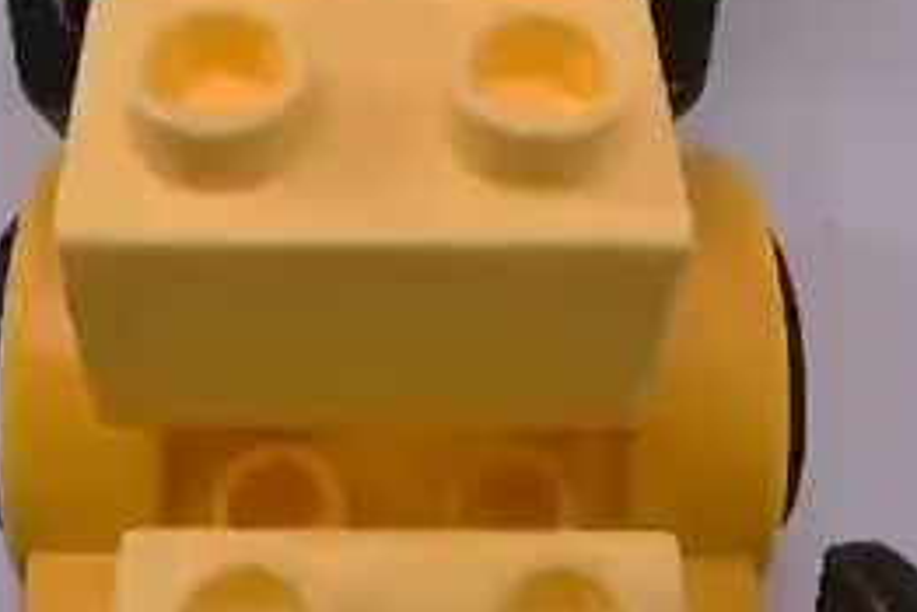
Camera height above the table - 11.3 centimeters.
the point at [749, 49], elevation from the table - 0.0 centimeters.
